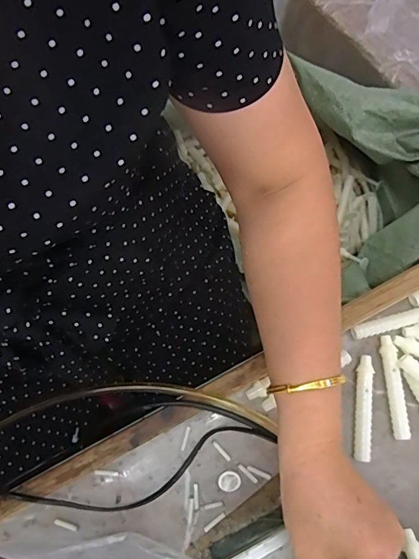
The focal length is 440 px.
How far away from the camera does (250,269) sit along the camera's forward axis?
356 mm

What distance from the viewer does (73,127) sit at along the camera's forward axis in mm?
214

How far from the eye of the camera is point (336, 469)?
0.305 meters

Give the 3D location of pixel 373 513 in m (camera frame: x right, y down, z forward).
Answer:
(0.105, 0.152, 0.290)

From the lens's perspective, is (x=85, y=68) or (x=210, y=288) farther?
(x=210, y=288)

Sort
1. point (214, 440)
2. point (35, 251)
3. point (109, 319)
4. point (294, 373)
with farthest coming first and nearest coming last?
point (214, 440) → point (109, 319) → point (294, 373) → point (35, 251)

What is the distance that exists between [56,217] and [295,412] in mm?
212

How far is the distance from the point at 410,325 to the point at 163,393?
244mm

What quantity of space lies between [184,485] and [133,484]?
0.047 meters

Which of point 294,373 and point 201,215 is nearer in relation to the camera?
point 294,373

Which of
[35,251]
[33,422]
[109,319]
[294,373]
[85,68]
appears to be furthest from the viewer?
[33,422]

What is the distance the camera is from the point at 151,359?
1.705 ft

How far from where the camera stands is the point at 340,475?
0.303 m

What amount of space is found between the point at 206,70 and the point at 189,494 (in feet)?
1.131

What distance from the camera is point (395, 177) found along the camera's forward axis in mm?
813

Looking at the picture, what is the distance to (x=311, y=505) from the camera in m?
0.292

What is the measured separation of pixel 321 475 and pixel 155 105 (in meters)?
0.252

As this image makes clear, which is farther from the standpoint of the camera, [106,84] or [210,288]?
[210,288]

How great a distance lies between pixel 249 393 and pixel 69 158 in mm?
279

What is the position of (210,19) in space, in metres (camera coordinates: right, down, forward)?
(0.000, -0.130, 0.223)

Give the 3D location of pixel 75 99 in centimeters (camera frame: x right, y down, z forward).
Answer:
(-6.4, -8.6, 20.9)

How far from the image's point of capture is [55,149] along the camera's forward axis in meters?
0.216

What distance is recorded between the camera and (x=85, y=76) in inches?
8.06
